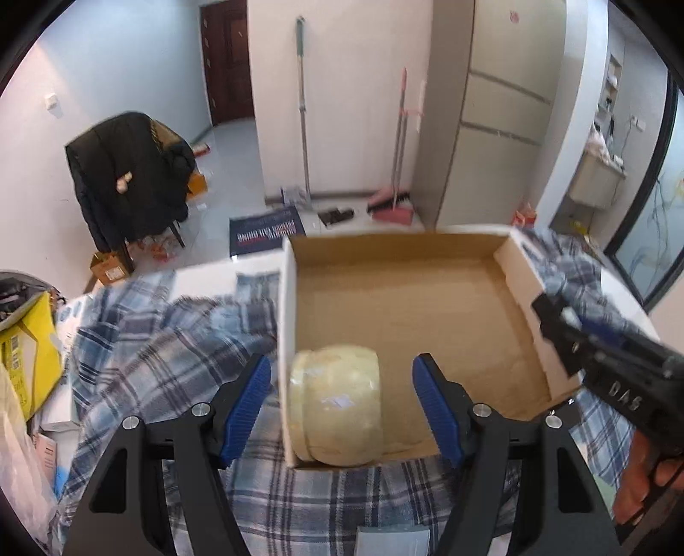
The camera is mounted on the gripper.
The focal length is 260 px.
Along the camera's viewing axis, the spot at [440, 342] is 21.0 centimeters out.
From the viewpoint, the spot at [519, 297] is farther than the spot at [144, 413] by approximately 9.3 centimeters.
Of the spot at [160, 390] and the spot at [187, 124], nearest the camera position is the spot at [160, 390].
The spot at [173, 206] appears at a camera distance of 104.2 centimeters.
